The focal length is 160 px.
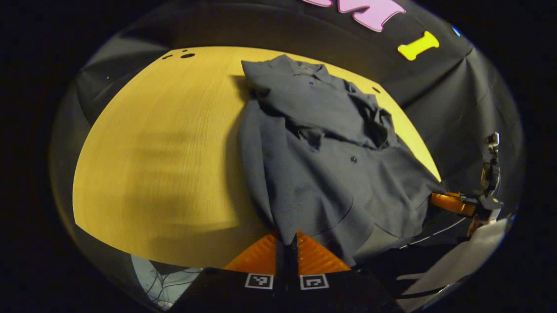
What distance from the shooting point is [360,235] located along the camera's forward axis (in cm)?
14.6

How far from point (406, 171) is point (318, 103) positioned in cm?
25.4

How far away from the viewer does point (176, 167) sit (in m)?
0.195

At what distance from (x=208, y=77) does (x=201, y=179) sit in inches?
12.67

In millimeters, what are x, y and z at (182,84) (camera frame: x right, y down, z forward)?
(-243, -207, 307)

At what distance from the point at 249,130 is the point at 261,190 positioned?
103 mm

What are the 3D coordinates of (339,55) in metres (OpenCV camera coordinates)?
(0.251, -0.502, 0.511)

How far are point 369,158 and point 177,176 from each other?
314 millimetres

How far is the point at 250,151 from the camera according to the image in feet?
0.640

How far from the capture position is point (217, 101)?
0.288 meters

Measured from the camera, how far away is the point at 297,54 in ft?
1.762

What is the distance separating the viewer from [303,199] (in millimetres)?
166

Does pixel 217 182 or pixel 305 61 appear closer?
pixel 217 182

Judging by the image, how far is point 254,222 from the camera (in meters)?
0.169

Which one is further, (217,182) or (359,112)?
(359,112)

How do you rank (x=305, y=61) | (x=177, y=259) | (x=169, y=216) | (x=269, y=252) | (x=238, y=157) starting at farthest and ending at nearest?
(x=305, y=61), (x=238, y=157), (x=169, y=216), (x=177, y=259), (x=269, y=252)

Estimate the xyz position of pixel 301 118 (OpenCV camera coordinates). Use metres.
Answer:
(0.037, -0.071, 0.254)

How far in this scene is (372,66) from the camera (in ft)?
1.628

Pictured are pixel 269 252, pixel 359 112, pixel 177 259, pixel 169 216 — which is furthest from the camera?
pixel 359 112

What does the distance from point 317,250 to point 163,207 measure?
0.624ft

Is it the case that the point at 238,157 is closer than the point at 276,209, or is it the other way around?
the point at 276,209

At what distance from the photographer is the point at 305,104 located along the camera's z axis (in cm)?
27.4

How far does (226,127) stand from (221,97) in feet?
0.328
